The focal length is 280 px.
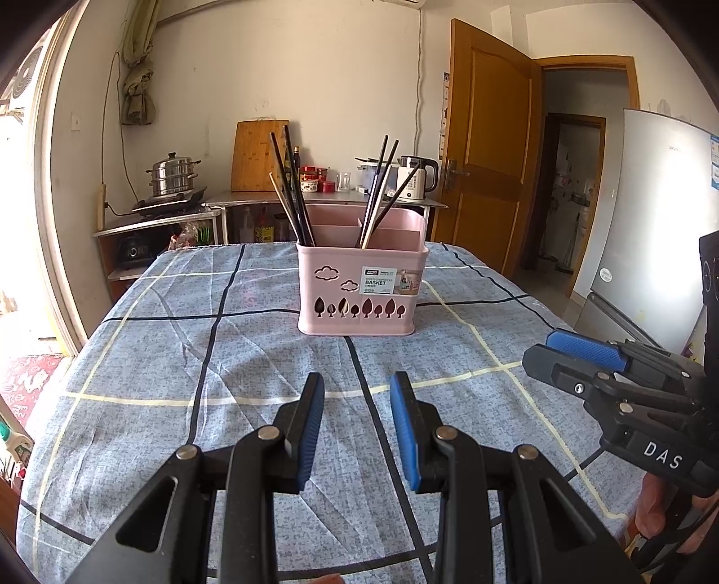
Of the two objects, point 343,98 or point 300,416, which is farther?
point 343,98

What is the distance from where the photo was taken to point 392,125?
1455 mm

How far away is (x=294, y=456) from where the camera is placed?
0.072 meters

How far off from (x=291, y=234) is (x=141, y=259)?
885 millimetres

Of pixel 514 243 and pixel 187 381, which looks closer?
pixel 187 381

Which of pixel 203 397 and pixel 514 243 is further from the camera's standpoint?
pixel 514 243

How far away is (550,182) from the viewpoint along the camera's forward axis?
2454mm

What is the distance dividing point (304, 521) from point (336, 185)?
5.377 ft

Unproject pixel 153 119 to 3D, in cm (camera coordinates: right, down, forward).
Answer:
(-121.6, -114.3, 102.1)

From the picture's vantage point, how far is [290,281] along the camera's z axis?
17.32 inches

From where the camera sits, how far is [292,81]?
3.873 feet

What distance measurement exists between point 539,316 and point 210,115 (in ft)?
5.912

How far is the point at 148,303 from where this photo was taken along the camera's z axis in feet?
1.133

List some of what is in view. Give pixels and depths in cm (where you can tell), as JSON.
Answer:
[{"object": "steamer pot", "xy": [173, 178], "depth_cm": 102.6}, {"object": "blue checked tablecloth", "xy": [252, 360], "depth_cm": 27.2}, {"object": "fridge", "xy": [652, 225]}, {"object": "metal counter", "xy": [324, 198]}, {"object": "kettle", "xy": [418, 178]}, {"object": "wooden door", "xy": [490, 148], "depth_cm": 130.5}]

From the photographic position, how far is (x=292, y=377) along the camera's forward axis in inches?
10.45

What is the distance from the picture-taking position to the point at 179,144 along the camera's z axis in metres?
1.181

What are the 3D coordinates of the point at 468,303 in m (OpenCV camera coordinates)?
(0.186, -0.010, 0.428)

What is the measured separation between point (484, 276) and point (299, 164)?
135.3cm
